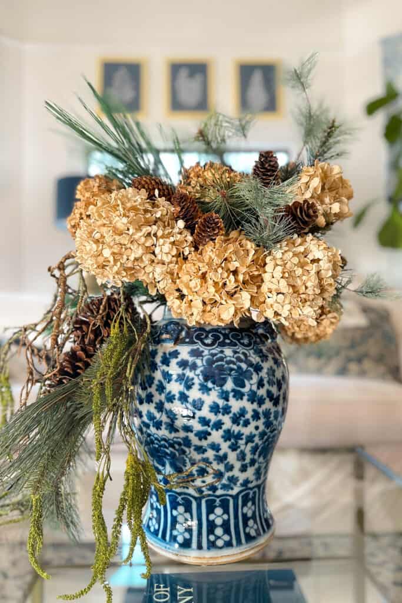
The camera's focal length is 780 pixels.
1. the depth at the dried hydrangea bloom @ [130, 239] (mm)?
973 millimetres or so.
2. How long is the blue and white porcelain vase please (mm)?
It comes to about 320 millimetres.
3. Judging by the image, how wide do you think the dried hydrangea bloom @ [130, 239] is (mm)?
Probably around 146 millimetres.
